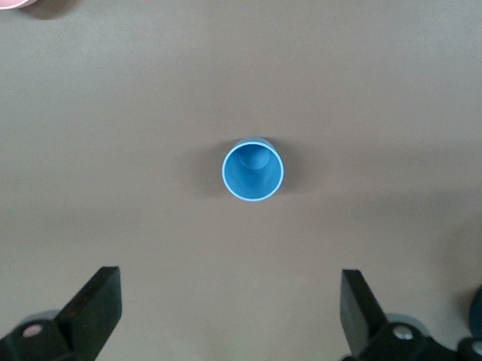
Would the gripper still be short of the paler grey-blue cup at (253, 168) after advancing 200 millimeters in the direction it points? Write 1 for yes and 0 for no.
1
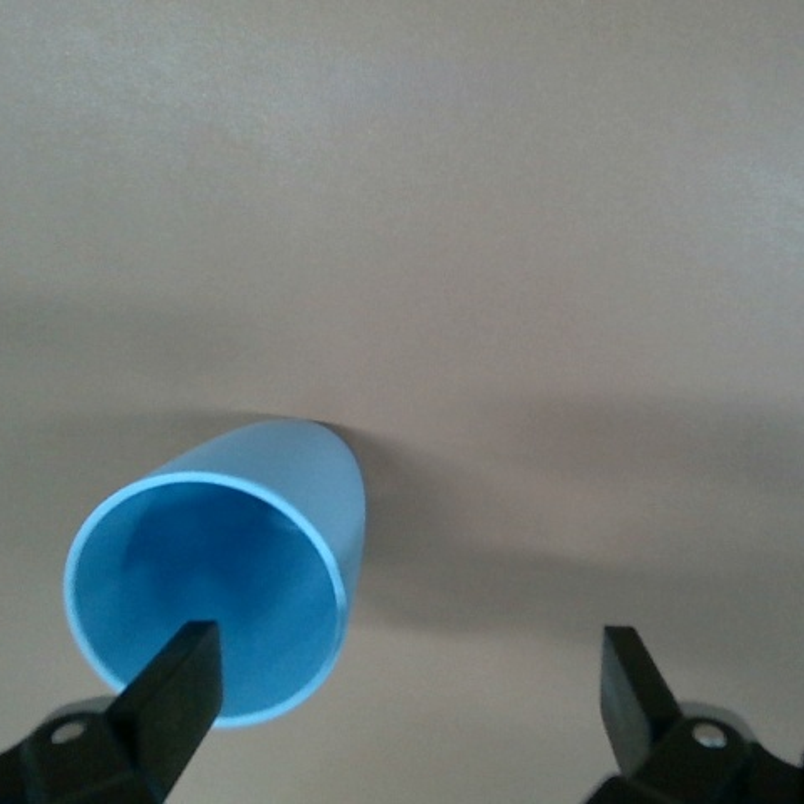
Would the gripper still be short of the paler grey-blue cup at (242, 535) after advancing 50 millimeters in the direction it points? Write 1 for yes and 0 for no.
1
